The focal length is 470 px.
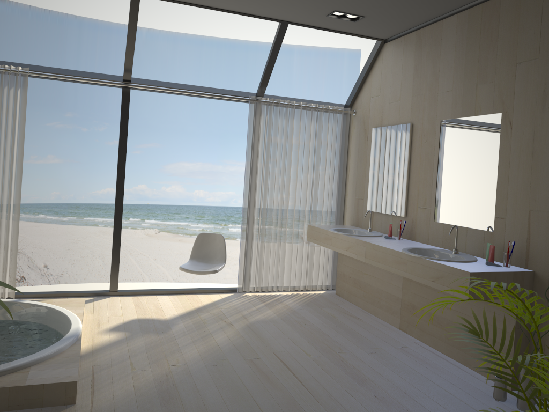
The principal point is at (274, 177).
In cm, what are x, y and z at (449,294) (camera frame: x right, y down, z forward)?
(134, 90, 363)

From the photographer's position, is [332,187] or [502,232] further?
[332,187]

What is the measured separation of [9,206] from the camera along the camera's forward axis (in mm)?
4218

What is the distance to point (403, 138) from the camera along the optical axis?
14.7 ft

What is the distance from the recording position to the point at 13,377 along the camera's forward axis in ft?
8.29

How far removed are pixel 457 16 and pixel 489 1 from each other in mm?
345

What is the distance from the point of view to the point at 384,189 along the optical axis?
472 centimetres

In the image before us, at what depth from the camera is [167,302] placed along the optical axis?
4.57m

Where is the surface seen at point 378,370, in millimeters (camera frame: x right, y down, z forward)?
(710, 1322, 3246)

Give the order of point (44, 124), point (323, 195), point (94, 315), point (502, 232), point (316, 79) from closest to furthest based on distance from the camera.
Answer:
1. point (502, 232)
2. point (94, 315)
3. point (323, 195)
4. point (44, 124)
5. point (316, 79)

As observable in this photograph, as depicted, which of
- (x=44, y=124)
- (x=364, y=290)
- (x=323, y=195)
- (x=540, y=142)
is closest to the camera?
(x=540, y=142)

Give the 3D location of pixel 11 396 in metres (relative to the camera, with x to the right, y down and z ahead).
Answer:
(-1.34, 1.12, 2.43)

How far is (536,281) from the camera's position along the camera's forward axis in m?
3.08

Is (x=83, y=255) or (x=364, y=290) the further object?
(x=83, y=255)

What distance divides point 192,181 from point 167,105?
2504 millimetres

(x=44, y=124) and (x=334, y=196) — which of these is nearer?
(x=334, y=196)

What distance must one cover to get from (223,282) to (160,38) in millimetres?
7922

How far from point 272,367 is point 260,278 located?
1908 mm

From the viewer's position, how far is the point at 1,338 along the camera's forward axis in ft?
10.9

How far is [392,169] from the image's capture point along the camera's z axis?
15.2ft

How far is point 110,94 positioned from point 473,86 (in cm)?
1254

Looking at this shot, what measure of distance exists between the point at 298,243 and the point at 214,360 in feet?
7.20

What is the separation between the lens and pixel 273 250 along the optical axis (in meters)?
5.13
